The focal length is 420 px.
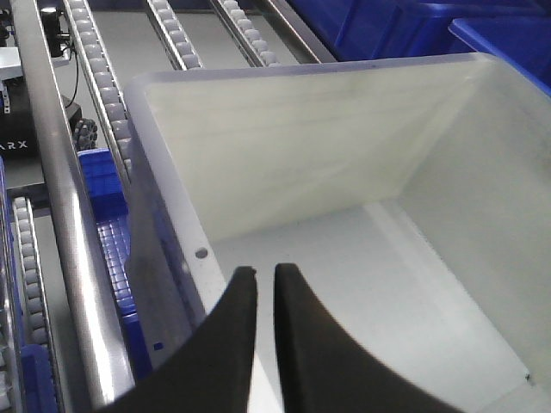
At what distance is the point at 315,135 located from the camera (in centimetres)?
39.6

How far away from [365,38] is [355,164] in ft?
1.127

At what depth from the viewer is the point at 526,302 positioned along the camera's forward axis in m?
0.433

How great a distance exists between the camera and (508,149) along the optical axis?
17.03 inches

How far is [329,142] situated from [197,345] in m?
0.352

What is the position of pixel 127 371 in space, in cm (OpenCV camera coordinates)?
(-10.4, 13.9, 32.6)

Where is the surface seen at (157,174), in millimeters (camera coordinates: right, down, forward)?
(-59, -8, 236)

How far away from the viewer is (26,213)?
1045 mm

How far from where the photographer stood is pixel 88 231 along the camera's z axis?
419 millimetres

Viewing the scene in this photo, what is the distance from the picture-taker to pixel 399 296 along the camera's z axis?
47.0cm

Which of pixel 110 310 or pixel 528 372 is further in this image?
pixel 528 372

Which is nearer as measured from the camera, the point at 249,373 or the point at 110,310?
the point at 249,373

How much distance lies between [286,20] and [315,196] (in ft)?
1.461

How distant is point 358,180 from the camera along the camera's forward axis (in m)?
0.493

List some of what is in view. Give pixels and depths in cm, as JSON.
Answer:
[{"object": "bin", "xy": [343, 146], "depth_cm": 43.0}]

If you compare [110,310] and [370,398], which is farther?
[110,310]

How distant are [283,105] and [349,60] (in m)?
0.459

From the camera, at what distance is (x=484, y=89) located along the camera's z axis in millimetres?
449
